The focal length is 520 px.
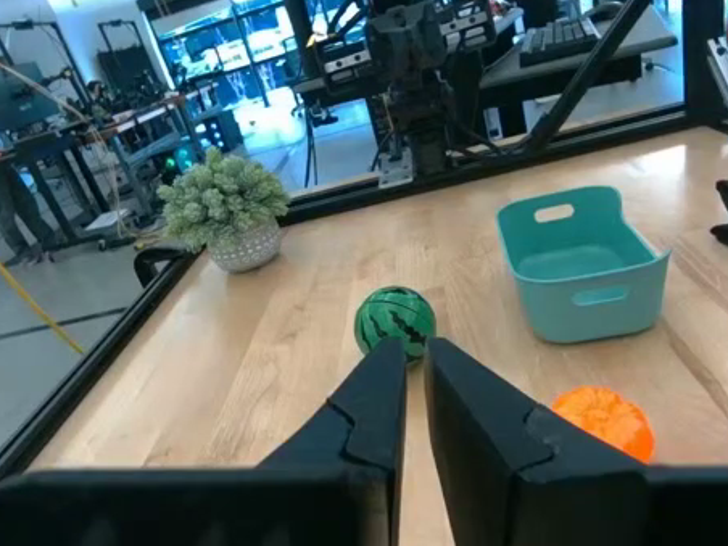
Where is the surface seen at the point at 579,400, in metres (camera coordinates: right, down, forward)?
(0.112, 0.066, 0.269)

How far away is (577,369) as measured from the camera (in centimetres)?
34.2

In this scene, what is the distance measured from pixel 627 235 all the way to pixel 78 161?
4.71 metres

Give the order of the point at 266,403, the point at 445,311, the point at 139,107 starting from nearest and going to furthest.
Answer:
the point at 266,403, the point at 445,311, the point at 139,107

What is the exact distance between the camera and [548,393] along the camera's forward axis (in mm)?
330

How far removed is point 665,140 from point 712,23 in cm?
14.6

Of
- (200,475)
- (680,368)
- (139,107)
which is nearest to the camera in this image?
(200,475)

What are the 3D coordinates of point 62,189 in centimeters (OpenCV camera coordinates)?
(-265.4, -73.7, 458.4)

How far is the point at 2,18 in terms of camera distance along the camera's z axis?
466.9cm

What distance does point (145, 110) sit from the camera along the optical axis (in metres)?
4.54

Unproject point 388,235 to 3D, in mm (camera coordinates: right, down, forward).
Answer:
(31, -46, 643)

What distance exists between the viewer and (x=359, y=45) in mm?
549

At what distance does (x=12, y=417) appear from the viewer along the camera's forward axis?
231.8 centimetres

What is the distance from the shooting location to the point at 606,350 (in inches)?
13.80

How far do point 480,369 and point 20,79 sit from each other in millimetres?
4816

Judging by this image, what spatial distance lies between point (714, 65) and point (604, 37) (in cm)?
13.4

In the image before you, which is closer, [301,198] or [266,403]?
[266,403]

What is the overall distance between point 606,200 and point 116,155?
187.90 inches

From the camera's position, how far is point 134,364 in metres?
0.53

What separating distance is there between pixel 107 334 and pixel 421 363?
14.69 inches

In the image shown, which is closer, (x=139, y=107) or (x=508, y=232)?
(x=508, y=232)

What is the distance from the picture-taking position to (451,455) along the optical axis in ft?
0.28
